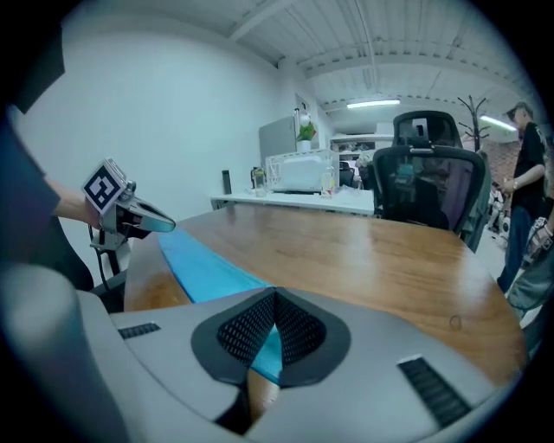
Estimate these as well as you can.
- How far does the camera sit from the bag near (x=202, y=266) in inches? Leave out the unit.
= 8.3
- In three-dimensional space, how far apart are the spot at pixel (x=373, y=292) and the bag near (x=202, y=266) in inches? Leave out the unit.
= 10.8
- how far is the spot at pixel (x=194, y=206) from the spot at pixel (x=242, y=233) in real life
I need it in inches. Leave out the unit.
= 35.4
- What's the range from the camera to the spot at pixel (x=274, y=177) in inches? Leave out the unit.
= 34.1
